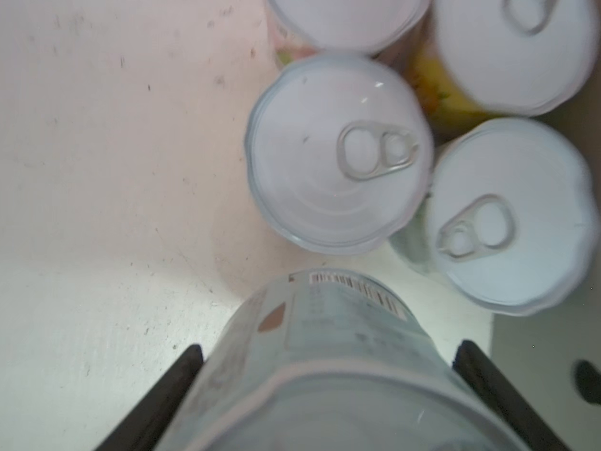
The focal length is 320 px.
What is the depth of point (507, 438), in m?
0.07
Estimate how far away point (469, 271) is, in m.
0.13
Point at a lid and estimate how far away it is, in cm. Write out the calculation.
Position in the image: (338, 142)
Edges: (320, 251), (355, 56)
Apparent size = √((355 − 320)² + (251 − 56)²) = 198 px
Real size ≈ 7.4 cm
Distance = focal length × real size ÷ apparent size = 320 × 7.4 ÷ 198 = 12.0 cm
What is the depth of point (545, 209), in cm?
13.4
